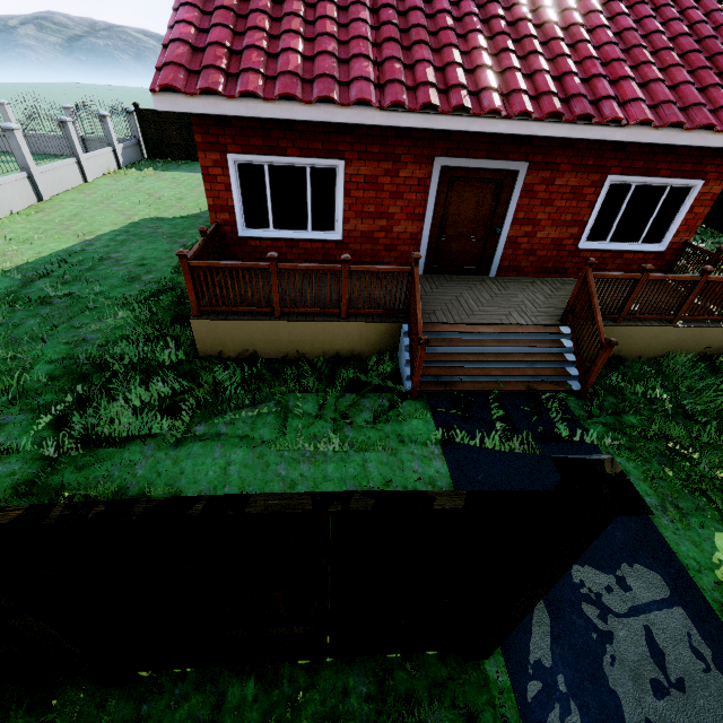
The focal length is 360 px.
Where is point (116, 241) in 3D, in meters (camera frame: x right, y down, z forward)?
(-7.02, -3.46, 10.38)

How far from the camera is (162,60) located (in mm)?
5363

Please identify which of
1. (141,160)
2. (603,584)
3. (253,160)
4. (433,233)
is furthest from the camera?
(141,160)

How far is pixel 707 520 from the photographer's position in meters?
4.40

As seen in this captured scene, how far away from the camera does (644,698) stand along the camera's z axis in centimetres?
308

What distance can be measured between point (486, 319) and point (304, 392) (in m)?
3.43

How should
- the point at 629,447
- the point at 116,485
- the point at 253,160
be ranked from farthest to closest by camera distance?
1. the point at 253,160
2. the point at 629,447
3. the point at 116,485

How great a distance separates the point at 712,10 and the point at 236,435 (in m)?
12.2

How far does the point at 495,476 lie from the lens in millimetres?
4703

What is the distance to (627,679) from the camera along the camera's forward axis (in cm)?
318

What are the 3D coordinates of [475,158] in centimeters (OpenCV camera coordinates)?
(205, -367, 654)

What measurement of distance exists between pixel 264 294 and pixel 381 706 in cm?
584

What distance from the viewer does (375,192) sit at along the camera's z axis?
677 cm

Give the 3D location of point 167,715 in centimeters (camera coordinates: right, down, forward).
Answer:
(-152, 278, 283)

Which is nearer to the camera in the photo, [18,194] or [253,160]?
[253,160]

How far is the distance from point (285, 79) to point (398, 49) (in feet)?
6.64

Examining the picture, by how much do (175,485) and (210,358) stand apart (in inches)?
106

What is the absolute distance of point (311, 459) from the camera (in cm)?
475

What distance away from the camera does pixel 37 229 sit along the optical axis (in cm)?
1077

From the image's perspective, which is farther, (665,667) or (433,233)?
(433,233)

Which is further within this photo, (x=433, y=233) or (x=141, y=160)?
(x=141, y=160)

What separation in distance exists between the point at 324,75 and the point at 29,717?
7.82m

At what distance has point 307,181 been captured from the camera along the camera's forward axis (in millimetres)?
6578
